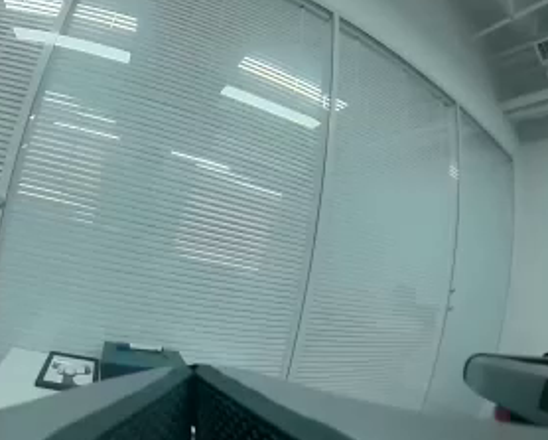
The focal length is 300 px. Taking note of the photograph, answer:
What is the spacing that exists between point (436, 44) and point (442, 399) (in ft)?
7.237

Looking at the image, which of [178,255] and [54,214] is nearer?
[54,214]

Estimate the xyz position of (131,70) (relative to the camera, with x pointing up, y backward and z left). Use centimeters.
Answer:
(48.8, -80.7, 43.4)

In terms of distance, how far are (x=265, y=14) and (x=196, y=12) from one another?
30.2 centimetres

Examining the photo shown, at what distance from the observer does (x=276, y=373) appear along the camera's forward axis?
1.045 metres

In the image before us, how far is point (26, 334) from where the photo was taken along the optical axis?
24.37 inches

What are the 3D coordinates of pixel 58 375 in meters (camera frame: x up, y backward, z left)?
(-0.394, -0.546, 0.507)

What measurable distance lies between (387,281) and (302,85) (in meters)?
0.917

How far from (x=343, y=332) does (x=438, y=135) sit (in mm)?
1225

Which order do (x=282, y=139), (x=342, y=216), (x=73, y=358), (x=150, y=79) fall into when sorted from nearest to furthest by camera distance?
(x=73, y=358) < (x=150, y=79) < (x=282, y=139) < (x=342, y=216)

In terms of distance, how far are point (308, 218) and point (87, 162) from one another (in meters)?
0.787

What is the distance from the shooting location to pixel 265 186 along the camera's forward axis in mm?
1038

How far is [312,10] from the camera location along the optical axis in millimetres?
1222

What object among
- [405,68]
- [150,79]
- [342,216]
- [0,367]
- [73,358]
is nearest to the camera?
[0,367]

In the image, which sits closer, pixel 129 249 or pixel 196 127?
pixel 129 249

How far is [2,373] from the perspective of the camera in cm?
45.8

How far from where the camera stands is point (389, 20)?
1.498 metres

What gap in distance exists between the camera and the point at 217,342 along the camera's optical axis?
36.57 inches

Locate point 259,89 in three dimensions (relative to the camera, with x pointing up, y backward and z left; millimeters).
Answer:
(477, -1046, 40)

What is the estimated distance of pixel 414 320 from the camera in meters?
1.473

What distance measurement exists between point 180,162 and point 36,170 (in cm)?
43.8

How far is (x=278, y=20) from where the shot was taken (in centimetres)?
112.2

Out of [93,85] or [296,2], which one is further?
[296,2]
